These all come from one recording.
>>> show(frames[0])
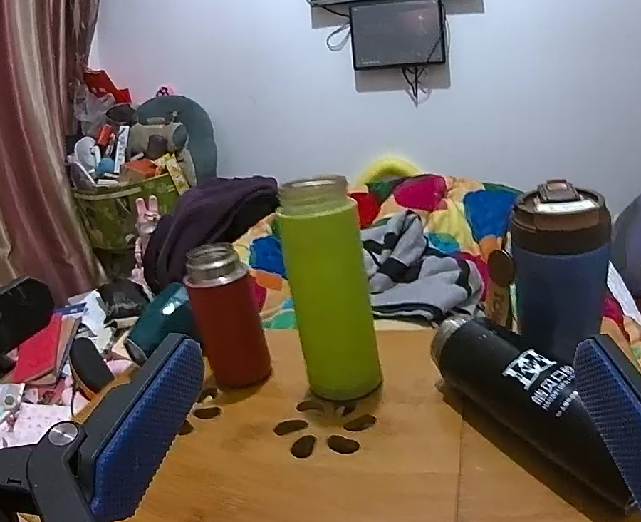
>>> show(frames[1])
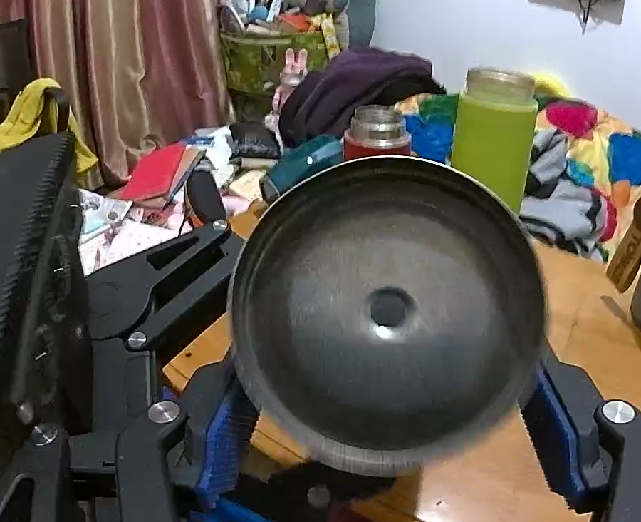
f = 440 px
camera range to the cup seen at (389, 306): 0.1 meters.
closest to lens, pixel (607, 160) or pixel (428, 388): Pixel (428, 388).
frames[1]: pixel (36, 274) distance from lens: 0.1 meters.
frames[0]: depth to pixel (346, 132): 2.0 meters.
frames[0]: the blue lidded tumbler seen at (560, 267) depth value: 0.3 meters.
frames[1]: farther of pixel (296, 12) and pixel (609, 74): Pixel (296, 12).
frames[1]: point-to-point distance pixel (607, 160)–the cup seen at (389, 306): 1.0 meters.
